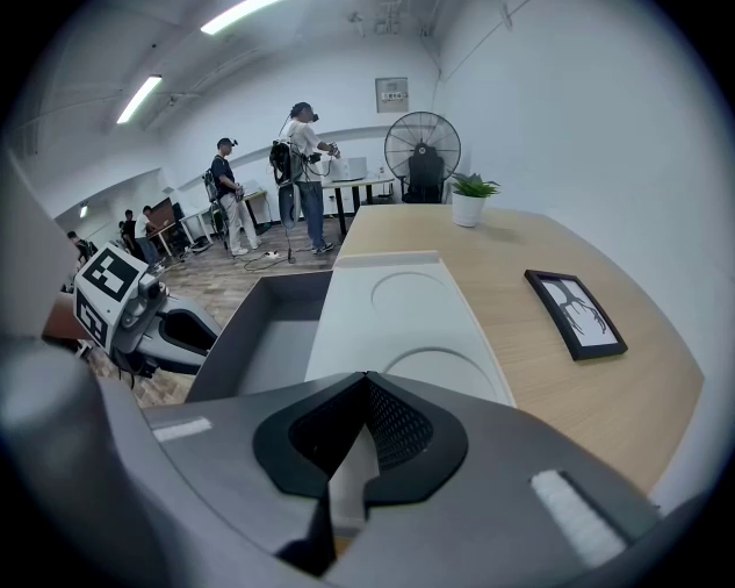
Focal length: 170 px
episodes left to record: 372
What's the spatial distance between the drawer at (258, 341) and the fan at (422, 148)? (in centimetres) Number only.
255.1
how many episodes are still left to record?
There are 372 episodes left to record.
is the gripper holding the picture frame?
No, it's lying on the table.
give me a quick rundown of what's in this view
A gripper is in the foreground by a light wood table with a potted plant and a black-framed picture on it, next to an open grey drawer or bin. Another gripper with black-and-white markers is on the left. Behind them is a white-walled room with a large black fan and several people, some wearing headsets and backpacks.
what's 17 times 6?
102
